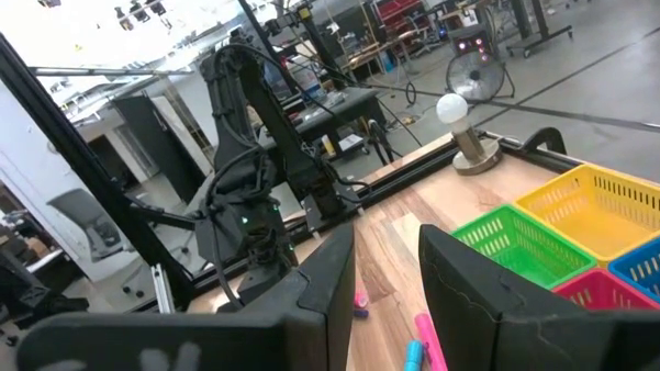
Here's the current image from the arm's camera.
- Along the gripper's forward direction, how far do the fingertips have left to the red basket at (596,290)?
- 0.165m.
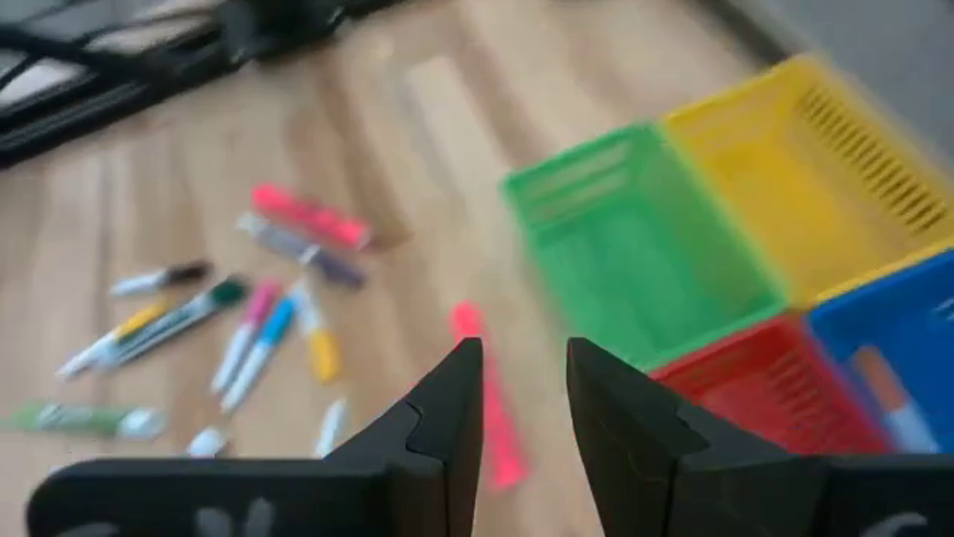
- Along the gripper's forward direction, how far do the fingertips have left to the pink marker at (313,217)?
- 0.291m.
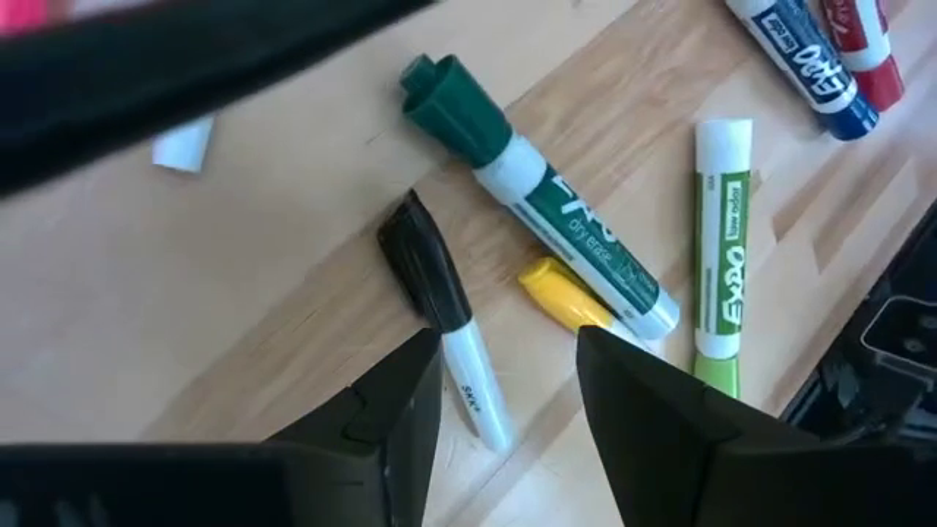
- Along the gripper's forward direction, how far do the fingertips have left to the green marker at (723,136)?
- 0.072m.
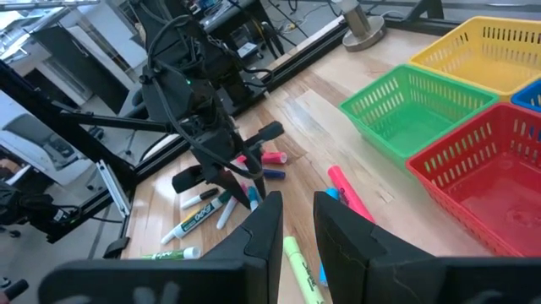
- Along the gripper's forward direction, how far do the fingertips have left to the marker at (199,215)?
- 0.297m.
